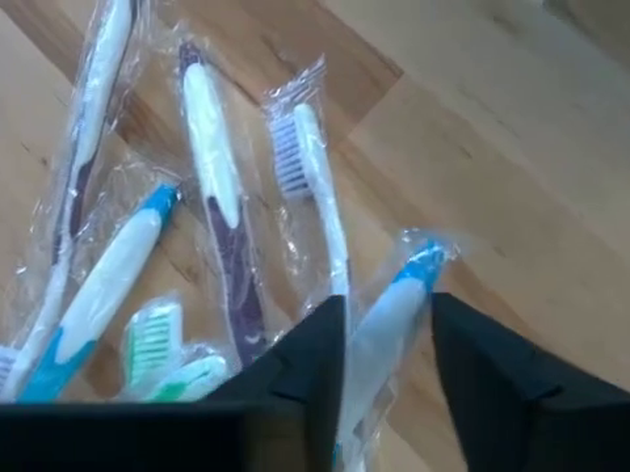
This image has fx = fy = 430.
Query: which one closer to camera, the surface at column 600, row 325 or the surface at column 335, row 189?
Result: the surface at column 600, row 325
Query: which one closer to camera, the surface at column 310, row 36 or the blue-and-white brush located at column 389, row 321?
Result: the blue-and-white brush located at column 389, row 321
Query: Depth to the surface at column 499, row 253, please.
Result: 0.119 meters
